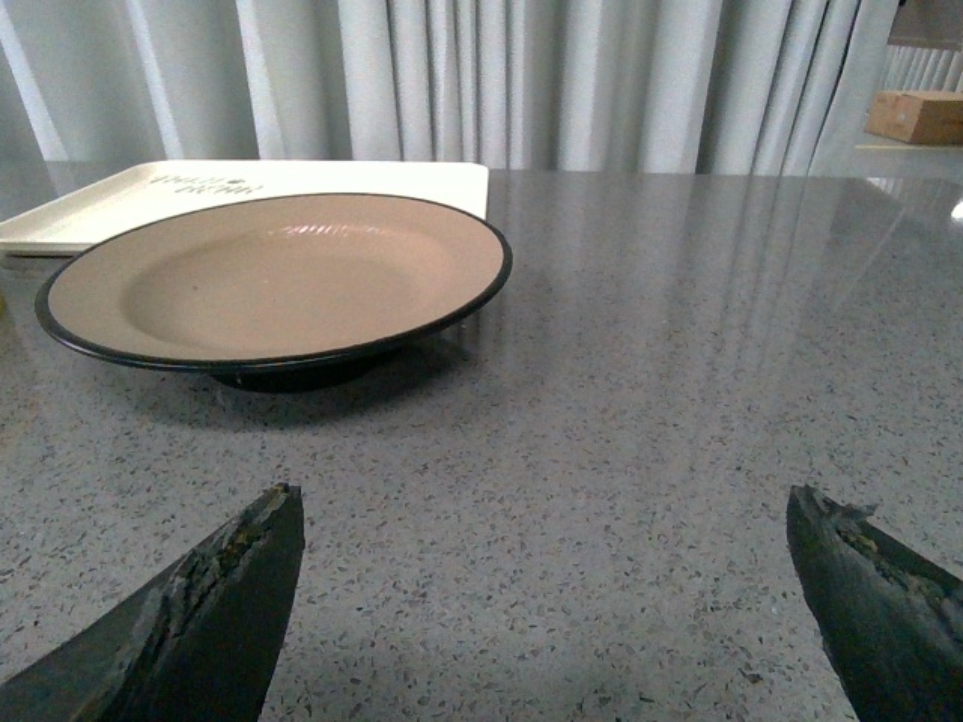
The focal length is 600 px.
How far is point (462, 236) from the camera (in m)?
0.350
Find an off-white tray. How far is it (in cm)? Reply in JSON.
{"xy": [226, 185], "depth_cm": 60.6}
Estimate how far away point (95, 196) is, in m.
0.556
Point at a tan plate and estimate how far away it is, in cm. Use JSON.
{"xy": [286, 280], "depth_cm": 35.1}
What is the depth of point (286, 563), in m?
0.094
